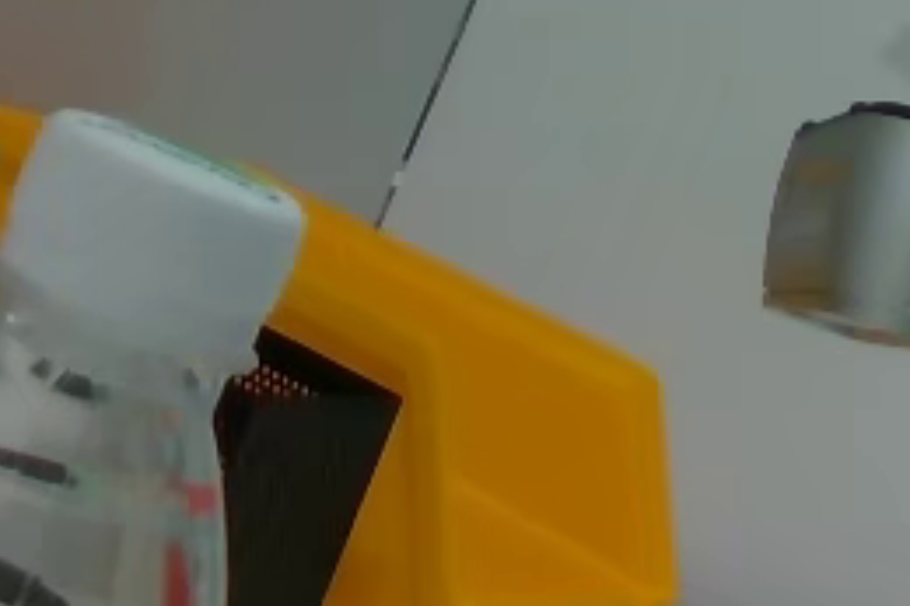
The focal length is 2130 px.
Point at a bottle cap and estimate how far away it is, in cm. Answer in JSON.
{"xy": [141, 236], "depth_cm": 22.2}
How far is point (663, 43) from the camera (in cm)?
94.7
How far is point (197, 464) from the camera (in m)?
0.241
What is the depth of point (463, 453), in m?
0.686
